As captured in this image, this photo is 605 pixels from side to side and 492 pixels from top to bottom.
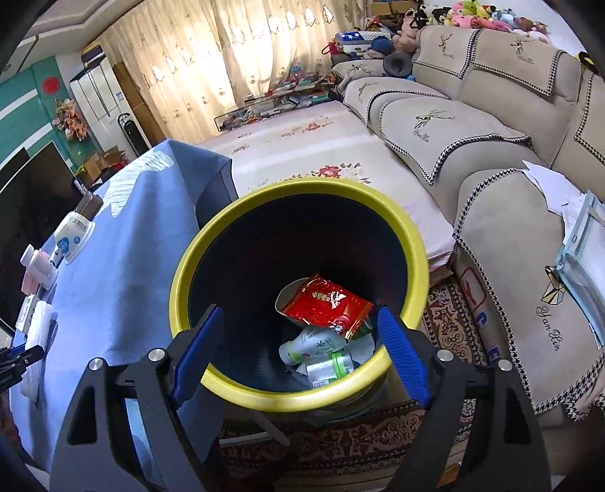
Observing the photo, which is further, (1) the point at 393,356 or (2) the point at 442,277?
(2) the point at 442,277

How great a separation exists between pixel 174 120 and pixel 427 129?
109.48 inches

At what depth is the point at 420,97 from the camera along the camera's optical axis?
2.972 feet

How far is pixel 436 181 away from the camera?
0.70 metres

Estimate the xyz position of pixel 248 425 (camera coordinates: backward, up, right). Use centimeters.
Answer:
(-63.8, -63.4, -18.6)

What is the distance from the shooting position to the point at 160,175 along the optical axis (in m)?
0.32

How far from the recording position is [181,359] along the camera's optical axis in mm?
70

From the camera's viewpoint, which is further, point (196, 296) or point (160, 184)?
point (160, 184)

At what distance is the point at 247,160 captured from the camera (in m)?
1.49

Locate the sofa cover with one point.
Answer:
[550, 322]

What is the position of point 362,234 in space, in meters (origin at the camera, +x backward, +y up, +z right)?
(-0.255, 0.014, 0.069)

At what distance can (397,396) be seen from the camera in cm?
59.8

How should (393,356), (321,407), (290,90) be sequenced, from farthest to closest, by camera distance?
(290,90), (321,407), (393,356)

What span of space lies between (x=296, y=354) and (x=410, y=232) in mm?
260

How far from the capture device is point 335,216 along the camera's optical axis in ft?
0.88

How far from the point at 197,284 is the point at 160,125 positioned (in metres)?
3.03

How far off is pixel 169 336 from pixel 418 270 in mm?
219

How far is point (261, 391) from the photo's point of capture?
132mm
